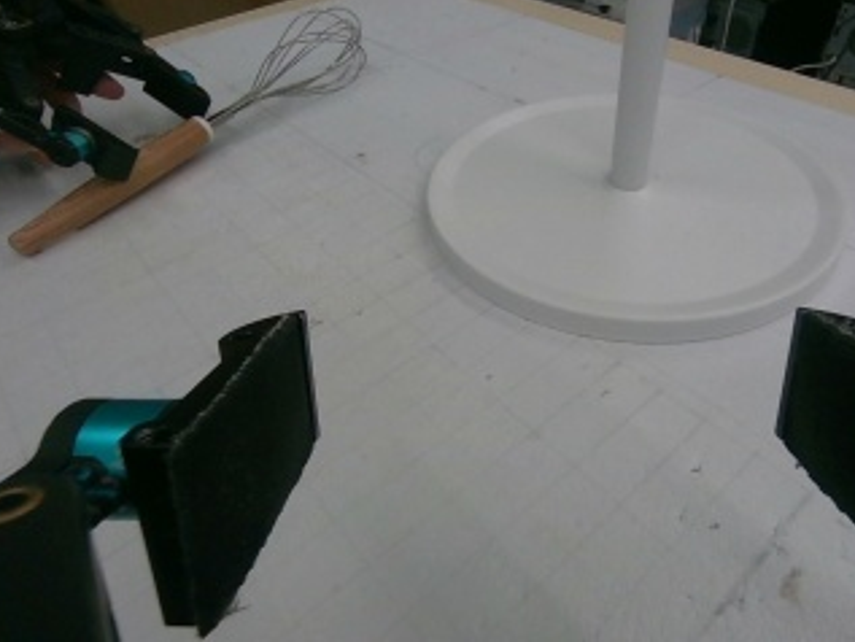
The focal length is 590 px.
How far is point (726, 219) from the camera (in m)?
0.274
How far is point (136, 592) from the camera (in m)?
0.175
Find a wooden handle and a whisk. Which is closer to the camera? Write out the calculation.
Wooden handle: pixel (93, 200), depth ≈ 31.2 cm
Whisk: pixel (319, 41), depth ≈ 50.6 cm
Depths: 31.2 < 50.6
Answer: wooden handle
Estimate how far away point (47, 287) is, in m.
0.281
